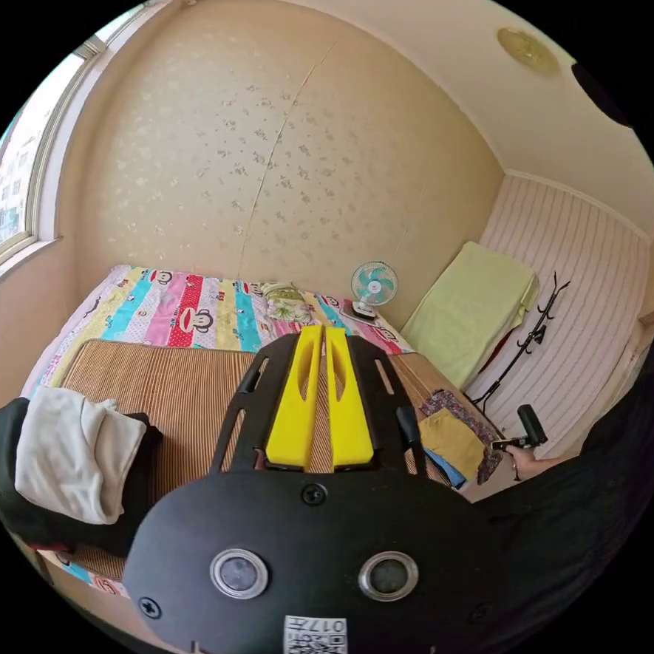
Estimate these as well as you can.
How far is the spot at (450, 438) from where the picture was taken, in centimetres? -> Approximately 79 centimeters
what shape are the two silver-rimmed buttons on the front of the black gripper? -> round
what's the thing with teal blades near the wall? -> an electric fan
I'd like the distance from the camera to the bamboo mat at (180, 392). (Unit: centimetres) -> Approximately 61 centimeters
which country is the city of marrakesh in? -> morocco
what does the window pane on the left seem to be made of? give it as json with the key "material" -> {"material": "glass"}
